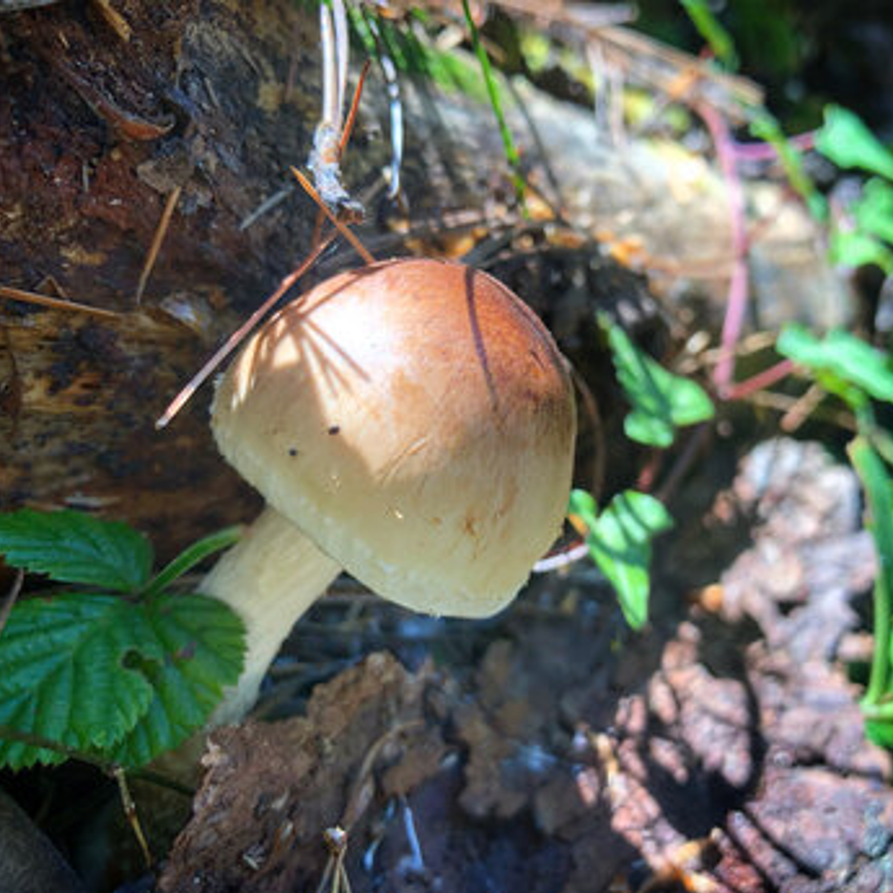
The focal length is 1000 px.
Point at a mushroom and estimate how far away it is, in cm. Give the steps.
Location: (394, 451)
Edges: (213, 720), (513, 296)
Size in pixels = sqrt((513 - 213)^2 + (720 - 296)^2) = 519 px
True size: about 7.4 cm
Depth = focal length * true size / size in pixels = 1000 * 7.4 / 519 = 14.3 cm
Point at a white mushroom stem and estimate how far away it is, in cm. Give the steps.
Location: (265, 596)
Edges: (231, 720), (286, 518)
Size in pixels = sqrt((286 - 231)^2 + (720 - 518)^2) = 209 px
True size: about 3.4 cm
Depth = focal length * true size / size in pixels = 1000 * 3.4 / 209 = 16.3 cm
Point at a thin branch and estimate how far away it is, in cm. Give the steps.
Location: (239, 335)
Edges: (156, 428), (332, 234)
Size in pixels = sqrt((332 - 156)^2 + (428 - 234)^2) = 262 px
True size: about 3.9 cm
Depth = focal length * true size / size in pixels = 1000 * 3.9 / 262 = 14.9 cm
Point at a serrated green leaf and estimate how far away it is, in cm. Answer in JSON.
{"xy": [50, 679], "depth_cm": 14.2}
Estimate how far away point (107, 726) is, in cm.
14.0
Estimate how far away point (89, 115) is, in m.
0.14
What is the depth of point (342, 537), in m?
0.14
